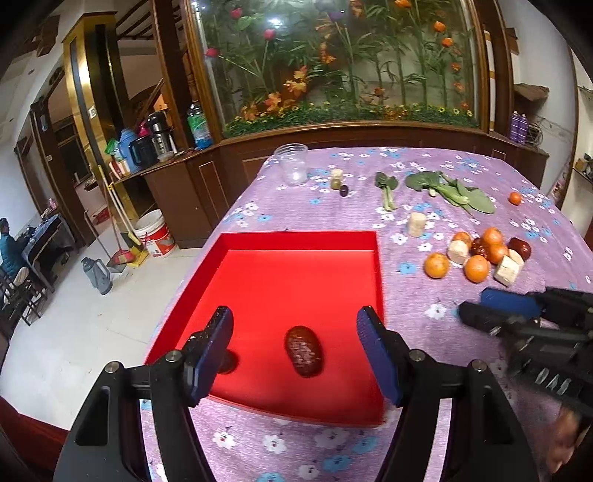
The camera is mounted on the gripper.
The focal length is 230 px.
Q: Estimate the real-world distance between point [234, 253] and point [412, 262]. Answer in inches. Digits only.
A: 10.5
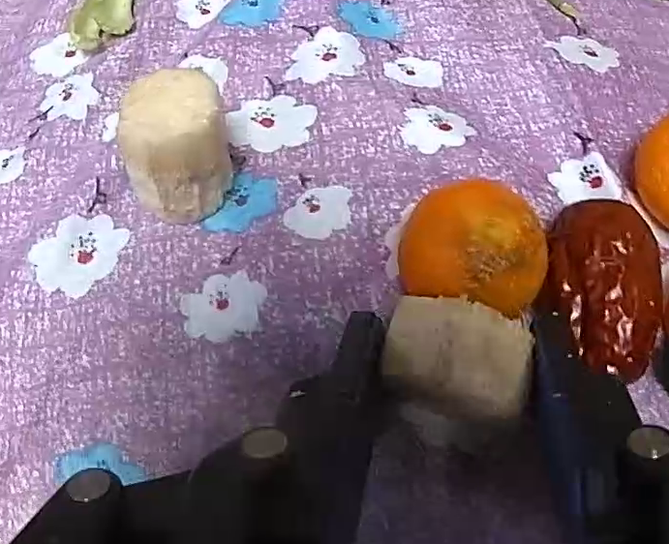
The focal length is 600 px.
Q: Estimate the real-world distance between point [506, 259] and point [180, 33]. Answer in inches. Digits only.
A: 5.3
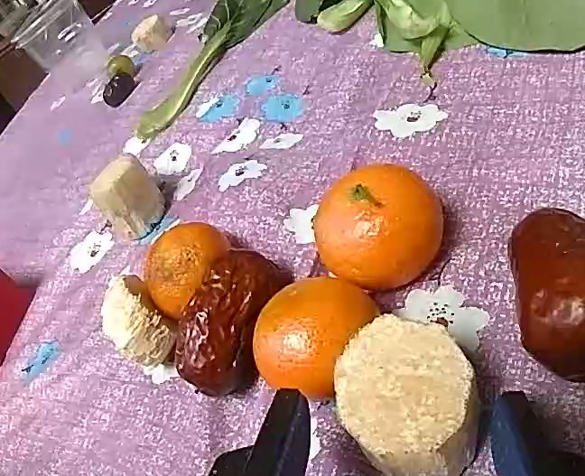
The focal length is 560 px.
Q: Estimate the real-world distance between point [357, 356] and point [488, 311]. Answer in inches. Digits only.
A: 1.6
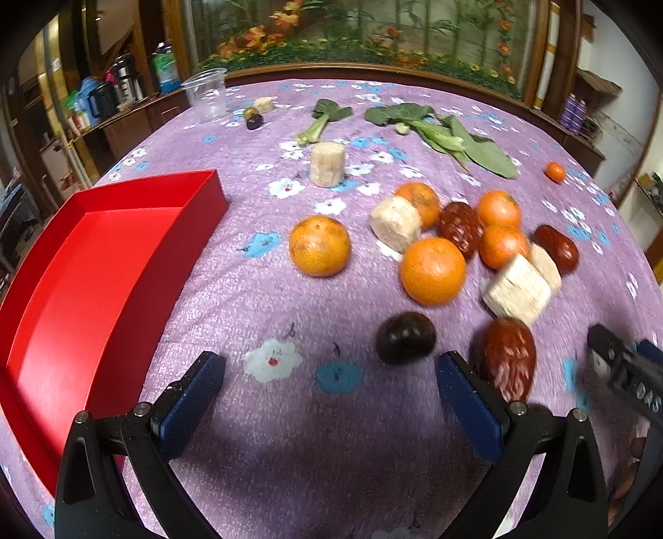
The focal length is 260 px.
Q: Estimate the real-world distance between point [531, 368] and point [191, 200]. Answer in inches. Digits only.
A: 7.9
